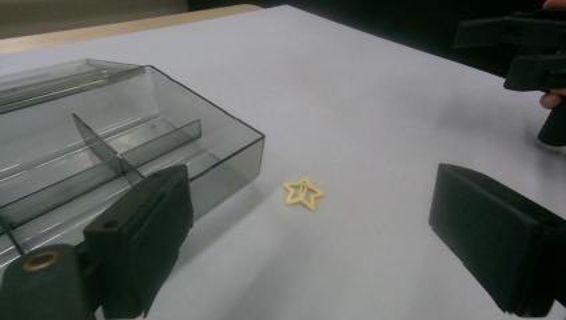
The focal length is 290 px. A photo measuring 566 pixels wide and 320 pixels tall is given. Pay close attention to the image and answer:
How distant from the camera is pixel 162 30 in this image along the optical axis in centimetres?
38.9

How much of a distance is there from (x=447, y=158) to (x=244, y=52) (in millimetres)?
267

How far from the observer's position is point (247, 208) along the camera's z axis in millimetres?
190

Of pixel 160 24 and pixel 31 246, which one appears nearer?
pixel 31 246

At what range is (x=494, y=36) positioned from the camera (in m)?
0.268

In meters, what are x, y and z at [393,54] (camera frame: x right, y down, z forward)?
(0.170, -0.165, 0.447)

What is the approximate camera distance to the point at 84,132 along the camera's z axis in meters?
0.197

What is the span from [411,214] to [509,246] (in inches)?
5.81

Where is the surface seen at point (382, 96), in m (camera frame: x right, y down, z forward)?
(0.115, -0.074, 0.334)

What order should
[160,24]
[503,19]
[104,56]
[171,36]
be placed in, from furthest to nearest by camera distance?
[160,24] → [171,36] → [104,56] → [503,19]

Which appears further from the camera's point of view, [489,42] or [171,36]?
[171,36]

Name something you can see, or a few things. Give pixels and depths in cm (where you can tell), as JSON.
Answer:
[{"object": "small yellow star", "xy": [303, 194], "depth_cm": 20.3}, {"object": "clear grey compartment box", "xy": [100, 154]}]

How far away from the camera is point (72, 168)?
0.190 metres

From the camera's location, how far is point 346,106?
1.009 feet

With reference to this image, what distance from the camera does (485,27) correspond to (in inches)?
10.46

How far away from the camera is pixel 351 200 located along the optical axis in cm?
20.8

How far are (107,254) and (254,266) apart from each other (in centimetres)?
11.2

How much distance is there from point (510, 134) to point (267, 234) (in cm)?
29.8
